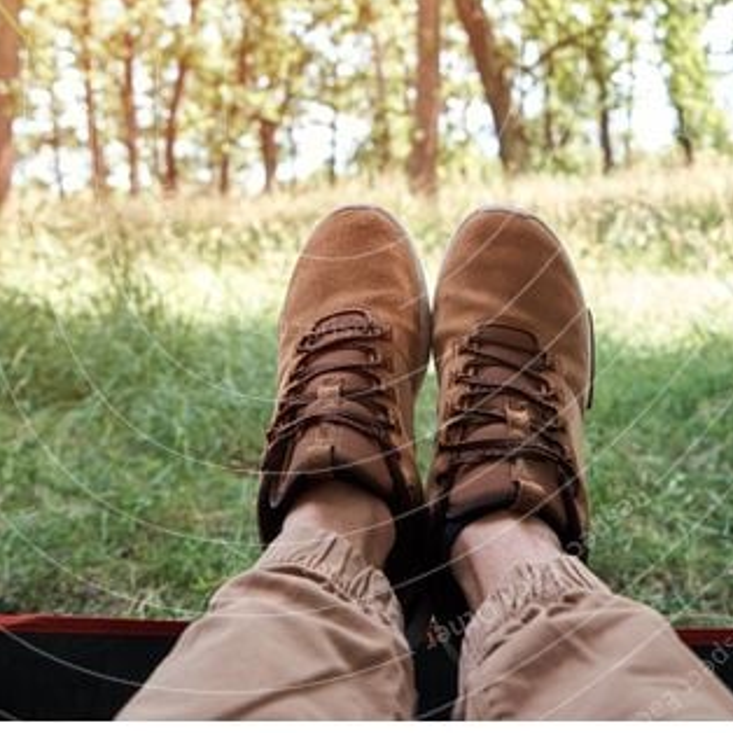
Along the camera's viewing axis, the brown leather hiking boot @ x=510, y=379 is 124 centimeters out.
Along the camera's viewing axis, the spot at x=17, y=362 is 183 centimeters out.
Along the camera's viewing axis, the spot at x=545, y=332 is 129 centimeters out.
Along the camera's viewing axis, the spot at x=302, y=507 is 112 centimeters out.
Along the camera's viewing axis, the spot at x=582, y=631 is 93 centimeters out.
